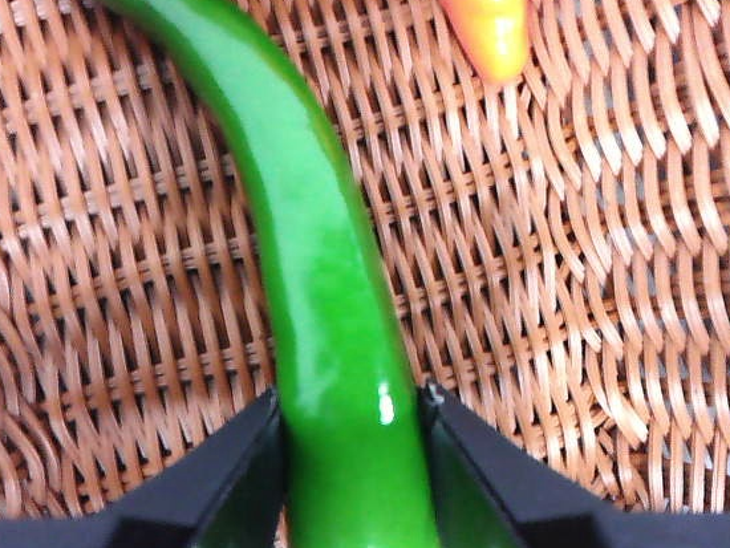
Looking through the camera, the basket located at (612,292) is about 16.1 centimetres away.
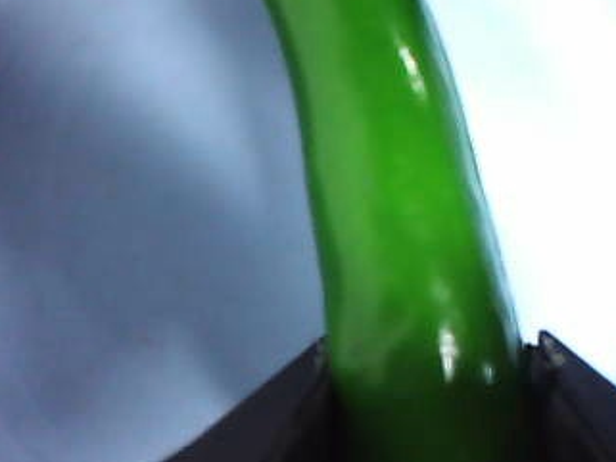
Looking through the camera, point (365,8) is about 12.7 centimetres away.
